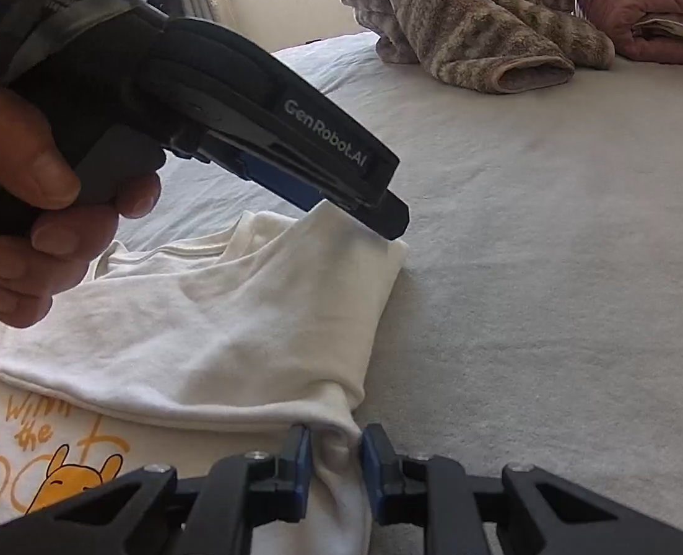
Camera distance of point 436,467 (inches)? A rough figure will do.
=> It's 3 in away.
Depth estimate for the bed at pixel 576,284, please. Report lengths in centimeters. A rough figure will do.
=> 20 cm or so.
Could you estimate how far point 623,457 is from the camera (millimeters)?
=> It's about 128 mm away.
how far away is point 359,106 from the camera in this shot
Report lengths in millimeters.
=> 522 mm from the camera.
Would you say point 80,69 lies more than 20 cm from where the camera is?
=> No.
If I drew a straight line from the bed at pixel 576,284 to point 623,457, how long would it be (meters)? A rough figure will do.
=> My estimate is 0.10 m.
